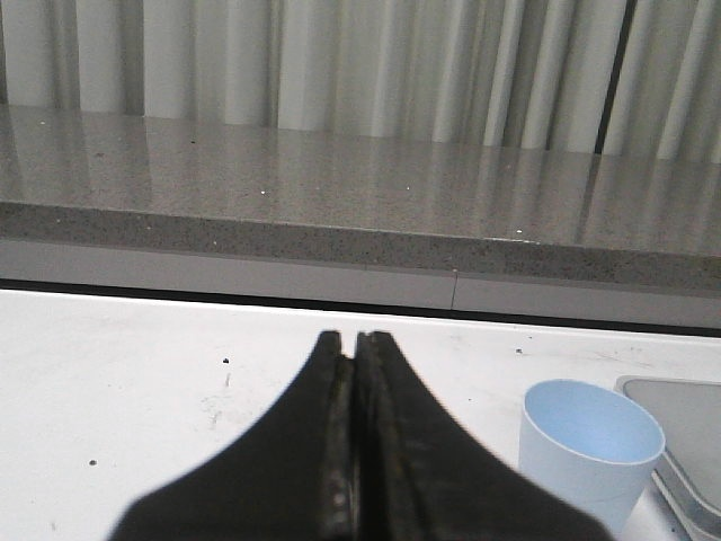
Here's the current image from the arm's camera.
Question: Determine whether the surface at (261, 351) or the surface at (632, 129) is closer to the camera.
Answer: surface at (261, 351)

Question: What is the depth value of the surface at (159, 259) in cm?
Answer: 58.5

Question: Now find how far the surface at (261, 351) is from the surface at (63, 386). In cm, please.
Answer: 16.0

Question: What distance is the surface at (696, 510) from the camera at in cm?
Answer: 32.7

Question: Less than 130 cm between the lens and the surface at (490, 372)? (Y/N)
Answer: Y

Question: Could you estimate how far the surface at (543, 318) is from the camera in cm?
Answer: 60.9

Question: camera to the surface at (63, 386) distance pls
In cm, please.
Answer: 43.8

